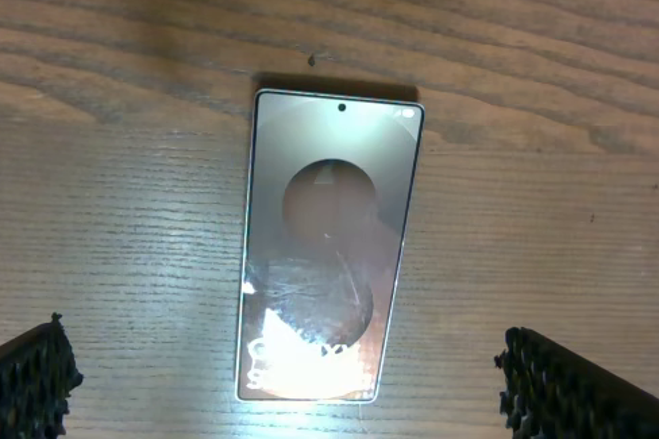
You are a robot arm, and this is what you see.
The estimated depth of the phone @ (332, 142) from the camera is 20 centimeters.
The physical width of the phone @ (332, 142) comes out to 8 centimeters.
